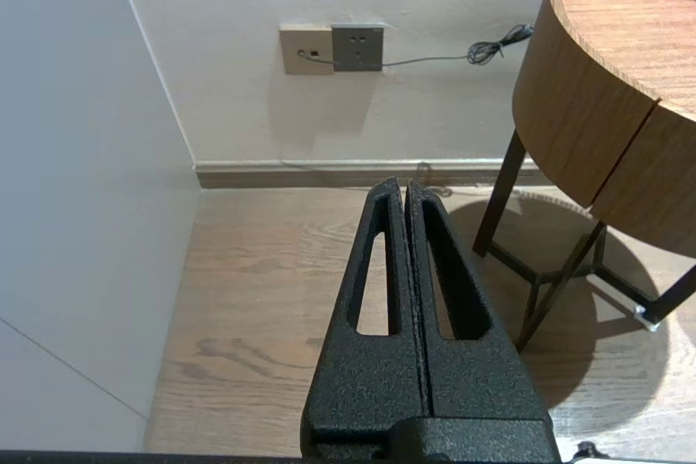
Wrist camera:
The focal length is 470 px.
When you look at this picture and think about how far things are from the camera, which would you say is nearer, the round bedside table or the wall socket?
Going with the round bedside table.

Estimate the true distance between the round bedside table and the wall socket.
Approximately 487 mm.

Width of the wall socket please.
Maybe 87 mm.

